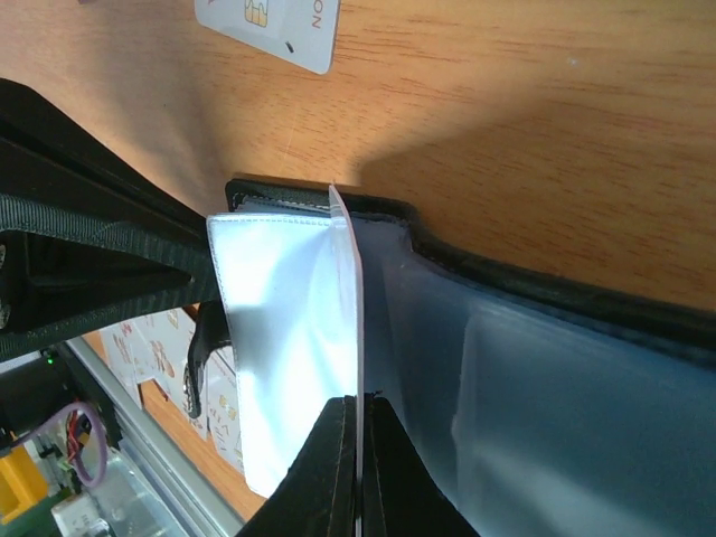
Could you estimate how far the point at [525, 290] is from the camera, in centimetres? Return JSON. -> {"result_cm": 7.8}
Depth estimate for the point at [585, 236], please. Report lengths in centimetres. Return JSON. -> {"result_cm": 7.2}
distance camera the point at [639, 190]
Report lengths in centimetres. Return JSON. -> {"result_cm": 6.5}
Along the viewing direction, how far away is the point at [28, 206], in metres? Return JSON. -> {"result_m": 0.097}
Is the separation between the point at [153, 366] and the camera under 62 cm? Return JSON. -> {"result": true}
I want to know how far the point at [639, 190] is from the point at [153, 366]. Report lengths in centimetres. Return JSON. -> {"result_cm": 26.3}
